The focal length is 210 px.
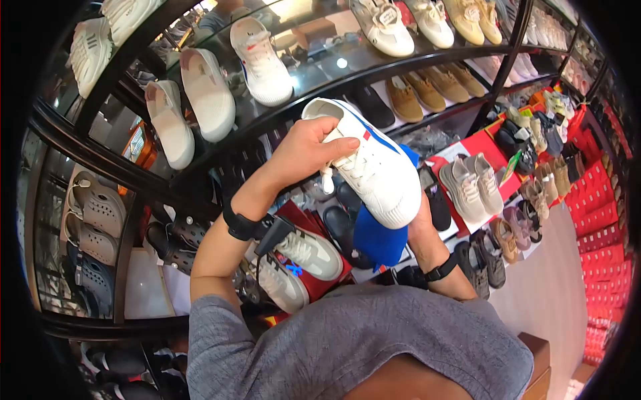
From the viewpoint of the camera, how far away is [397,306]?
0.240 m

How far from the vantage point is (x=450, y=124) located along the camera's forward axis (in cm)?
96.0

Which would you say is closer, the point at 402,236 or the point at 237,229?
the point at 237,229

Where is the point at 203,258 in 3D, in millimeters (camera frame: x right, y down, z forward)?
(-186, 79, 255)

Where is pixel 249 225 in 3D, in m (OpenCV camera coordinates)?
(-0.110, 0.028, 0.265)

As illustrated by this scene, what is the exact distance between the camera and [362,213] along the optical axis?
32.0 centimetres

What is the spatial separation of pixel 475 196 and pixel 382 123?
1.297 ft

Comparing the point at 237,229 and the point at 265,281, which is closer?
the point at 237,229

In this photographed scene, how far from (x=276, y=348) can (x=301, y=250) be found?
33.9 centimetres

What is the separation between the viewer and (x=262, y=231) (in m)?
0.286

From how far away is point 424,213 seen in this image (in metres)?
0.299

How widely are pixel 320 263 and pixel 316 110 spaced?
36.1 centimetres

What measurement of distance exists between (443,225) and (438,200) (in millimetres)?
92

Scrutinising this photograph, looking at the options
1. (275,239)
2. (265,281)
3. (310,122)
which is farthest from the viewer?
(265,281)

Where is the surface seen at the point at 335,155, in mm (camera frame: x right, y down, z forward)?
(7, -59, 241)

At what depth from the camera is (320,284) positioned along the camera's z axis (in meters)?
0.566

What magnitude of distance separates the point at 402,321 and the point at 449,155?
0.673 metres

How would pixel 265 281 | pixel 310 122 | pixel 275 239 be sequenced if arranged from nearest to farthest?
pixel 310 122 < pixel 275 239 < pixel 265 281

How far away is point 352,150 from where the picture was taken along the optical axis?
0.246 meters

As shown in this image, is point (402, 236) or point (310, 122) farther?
point (402, 236)

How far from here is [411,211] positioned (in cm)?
25.9

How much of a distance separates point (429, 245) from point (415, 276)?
64mm

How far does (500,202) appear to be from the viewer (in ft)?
1.749
